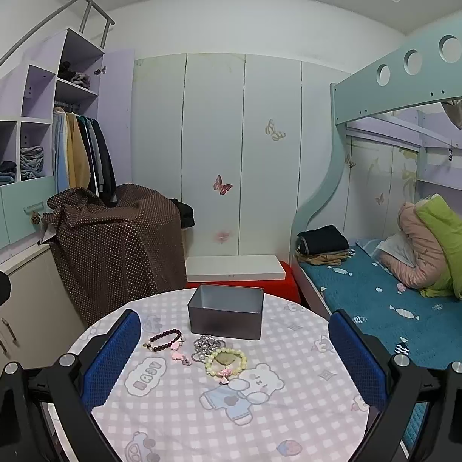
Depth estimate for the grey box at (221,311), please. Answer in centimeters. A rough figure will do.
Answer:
I'd say 42cm.
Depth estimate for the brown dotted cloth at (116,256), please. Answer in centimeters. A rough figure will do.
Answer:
I'd say 82cm.
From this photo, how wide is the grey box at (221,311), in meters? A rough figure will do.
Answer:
About 0.14m across.
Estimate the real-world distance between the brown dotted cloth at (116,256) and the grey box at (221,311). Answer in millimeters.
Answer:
roughly 589mm
